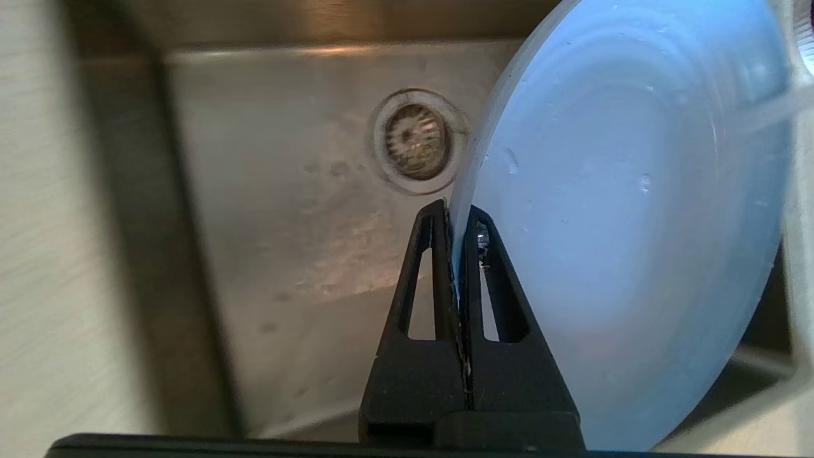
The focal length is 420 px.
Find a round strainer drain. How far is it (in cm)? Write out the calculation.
Position in the image: (420, 126)
Opposite edges: (400, 189), (432, 93)
Size in pixels = √((432 - 400)² + (189 - 93)²) = 101 px
Real size ≈ 11.8 cm
Depth = focal length × real size / size in pixels = 420 × 11.8 / 101 = 49.1 cm
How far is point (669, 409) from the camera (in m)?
0.190
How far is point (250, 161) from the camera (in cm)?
40.8
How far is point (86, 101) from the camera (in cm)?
18.3
